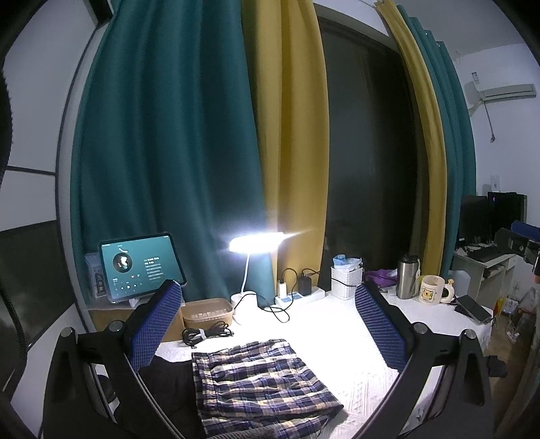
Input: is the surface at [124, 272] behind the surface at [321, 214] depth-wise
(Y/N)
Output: N
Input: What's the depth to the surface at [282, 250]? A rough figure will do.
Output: The surface at [282, 250] sits about 74 centimeters away.
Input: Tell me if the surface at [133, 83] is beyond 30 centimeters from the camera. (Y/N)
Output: Y
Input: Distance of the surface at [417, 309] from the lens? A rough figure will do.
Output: About 54 centimeters.
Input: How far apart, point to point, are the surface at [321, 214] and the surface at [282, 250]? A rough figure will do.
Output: It comes to 19 centimeters.
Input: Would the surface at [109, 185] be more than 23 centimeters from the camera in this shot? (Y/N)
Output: Y
